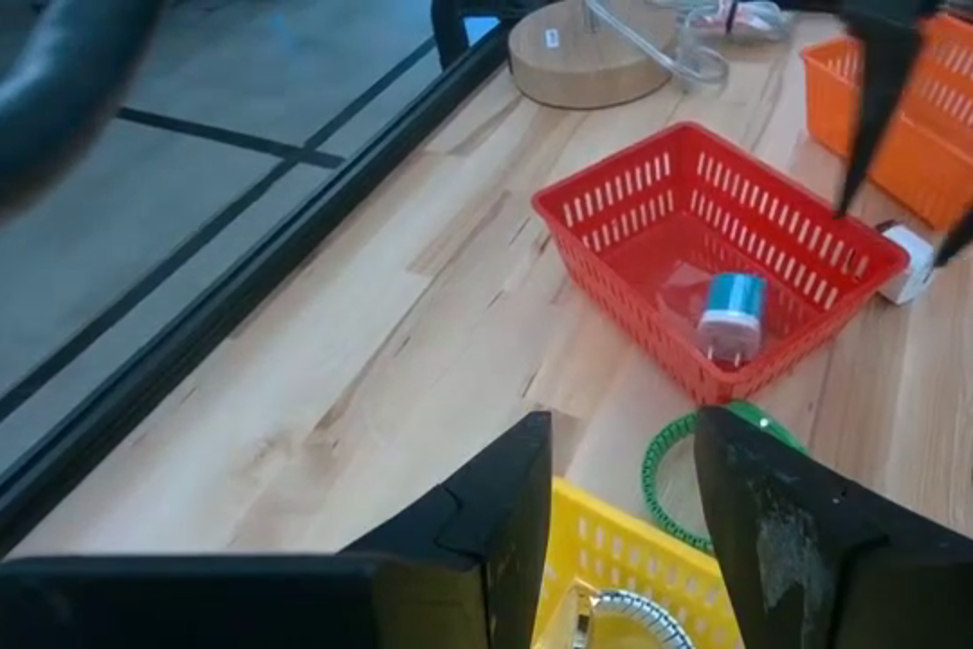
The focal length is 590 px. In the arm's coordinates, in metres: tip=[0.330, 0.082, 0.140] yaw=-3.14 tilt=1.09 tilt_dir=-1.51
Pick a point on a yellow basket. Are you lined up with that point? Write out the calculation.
Yellow basket: at (617, 579)
Spot straight below the gripper: (646, 626)
Error right in the picture ≈ -0.010 m
Error up in the picture ≈ 0.016 m
Picture right, in the arm's axes = (cos(yaw), sin(yaw)) = (cos(-3.14), sin(-3.14)) = (-1.000, -0.002)
Picture up, in the arm's axes = (-sin(yaw), cos(yaw)) = (0.002, -1.000)
Move = error right · picture right + error up · picture up = -0.010 · (-1.000, -0.002) + 0.016 · (0.002, -1.000) = (0.010, -0.016) m
Goal = tip + move = (0.330, 0.082) + (0.010, -0.016) = (0.340, 0.066) m
Length of the move = √(0.010² + (-0.016)²) = 0.019 m
Lined up (within 0.02 m)? 0.019 < 0.02, so yes
